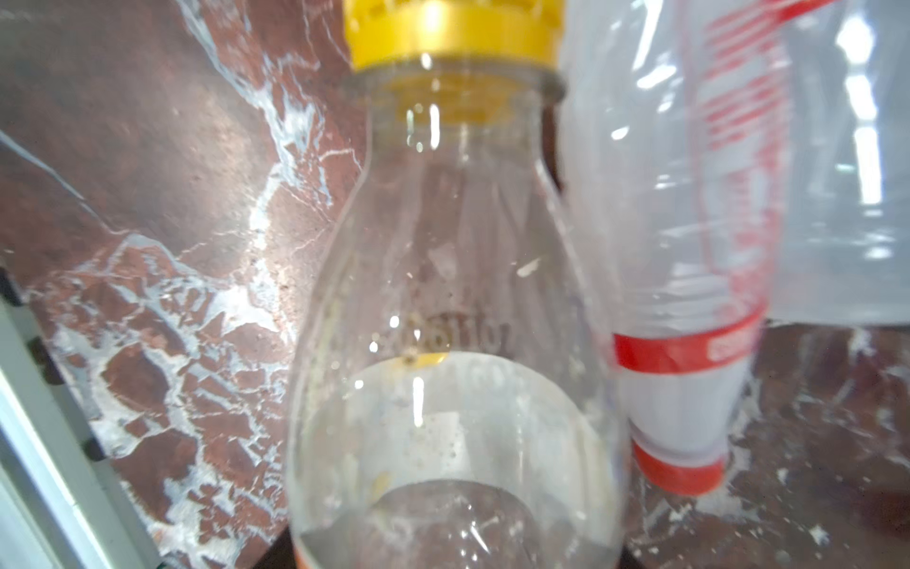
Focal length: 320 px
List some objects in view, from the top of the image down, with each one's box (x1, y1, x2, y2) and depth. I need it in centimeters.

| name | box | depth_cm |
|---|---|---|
| clear plastic container | [558, 0, 789, 494] | 7.3 |
| plastic bottle red cap | [633, 441, 728, 496] | 11.9 |

